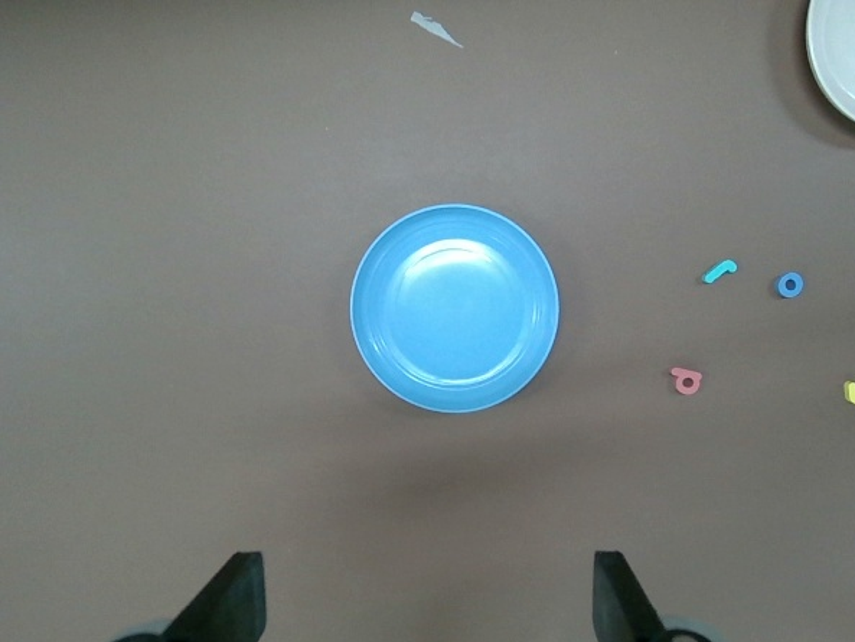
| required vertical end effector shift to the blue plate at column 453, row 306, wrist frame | Up by 7.3 centimeters |
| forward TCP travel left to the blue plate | 39.0 centimeters |
